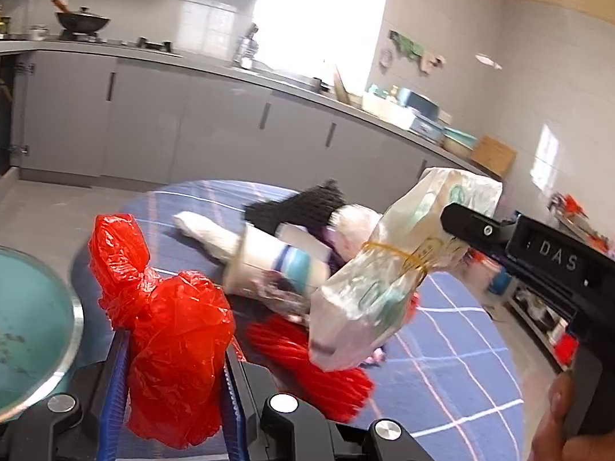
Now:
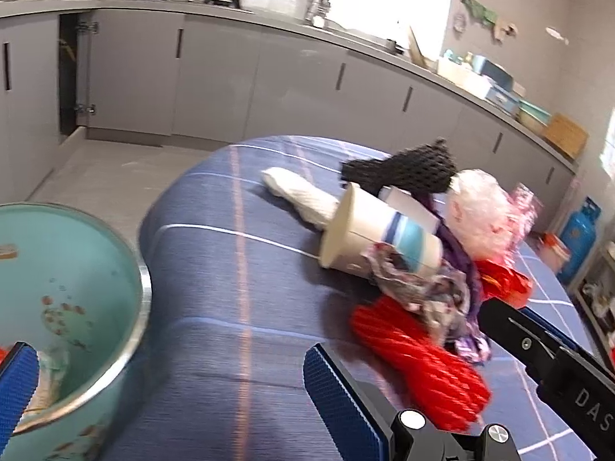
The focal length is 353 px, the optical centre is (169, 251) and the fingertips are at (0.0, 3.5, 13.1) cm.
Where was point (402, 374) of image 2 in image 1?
[292, 373]
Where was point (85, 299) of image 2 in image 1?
[26, 329]
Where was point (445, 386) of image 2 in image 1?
[327, 379]
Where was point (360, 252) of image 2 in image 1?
[251, 278]
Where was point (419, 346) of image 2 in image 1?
[304, 350]
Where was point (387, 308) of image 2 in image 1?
[276, 322]
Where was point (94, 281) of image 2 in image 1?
[34, 312]
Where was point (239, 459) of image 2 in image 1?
[158, 439]
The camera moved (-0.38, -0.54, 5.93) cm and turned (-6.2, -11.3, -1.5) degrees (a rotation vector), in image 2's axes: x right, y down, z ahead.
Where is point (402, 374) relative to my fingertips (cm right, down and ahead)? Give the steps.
Same point in image 1: (292, 373)
Lens distortion: too large to triangulate
Depth by eye: about 17.7 cm
Right of the camera: about 14.7 cm
Down from the camera: about 7.8 cm
From the fingertips = (right, down, depth) - fingertips = (14.7, 7.8, 17.7) - (0.0, 3.5, 13.1) = (14.7, 4.3, 4.6) cm
If I closed now, would that point be between the fingertips? no
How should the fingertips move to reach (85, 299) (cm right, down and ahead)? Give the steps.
Same point in image 1: (26, 329)
Lens distortion: too large to triangulate
Depth by eye: about 35.0 cm
Right of the camera: about -8.5 cm
Down from the camera: about 4.9 cm
From the fingertips = (right, down, depth) - fingertips = (-8.5, 4.9, 35.0) - (0.0, 3.5, 13.1) = (-8.5, 1.4, 21.9) cm
If I closed now, would that point be between the fingertips? no
